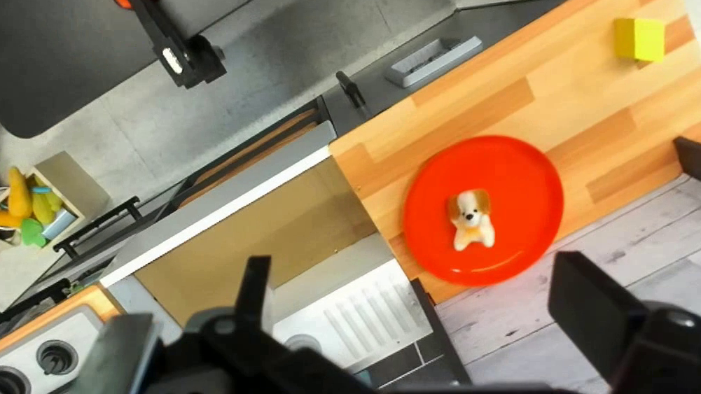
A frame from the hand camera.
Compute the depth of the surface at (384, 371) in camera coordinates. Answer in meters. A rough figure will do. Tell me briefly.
Depth: 0.63 meters.
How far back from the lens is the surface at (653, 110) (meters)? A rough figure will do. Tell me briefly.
Depth: 0.59 meters.
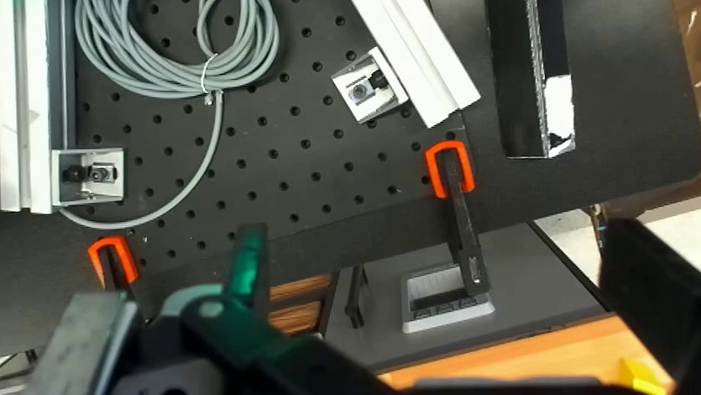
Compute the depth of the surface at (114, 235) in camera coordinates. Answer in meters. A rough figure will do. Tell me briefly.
Depth: 0.49 meters.
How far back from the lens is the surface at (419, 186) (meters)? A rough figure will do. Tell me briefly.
Depth: 0.46 meters.
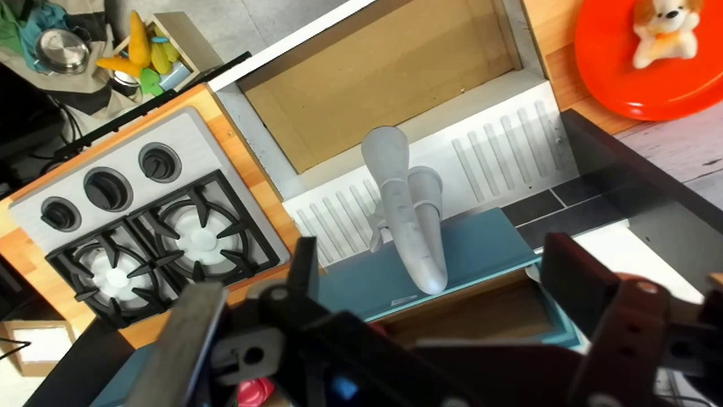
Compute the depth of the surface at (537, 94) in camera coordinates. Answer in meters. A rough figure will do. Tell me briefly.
Depth: 0.43 meters.
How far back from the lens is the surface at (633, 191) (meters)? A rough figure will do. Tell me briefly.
Depth: 0.33 meters.
